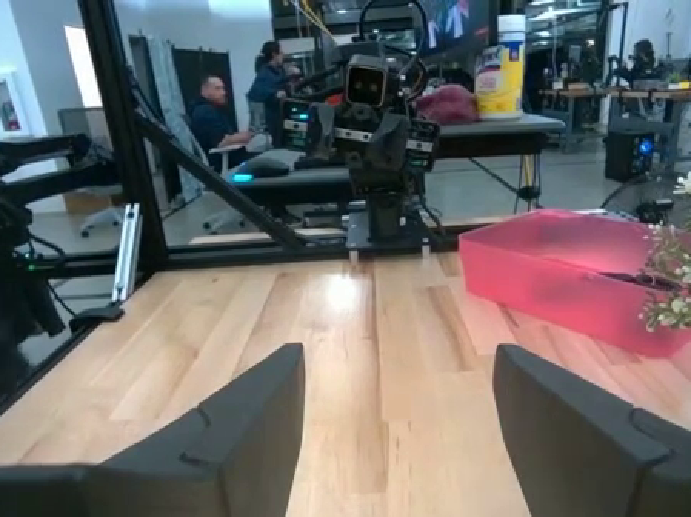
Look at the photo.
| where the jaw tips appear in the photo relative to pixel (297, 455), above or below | Above |
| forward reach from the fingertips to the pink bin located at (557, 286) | 36.4 cm |
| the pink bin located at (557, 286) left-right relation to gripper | Right |
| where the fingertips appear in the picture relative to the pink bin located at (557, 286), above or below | Below |
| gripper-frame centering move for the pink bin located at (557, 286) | Right by 18.7 cm, then down by 12.3 cm |
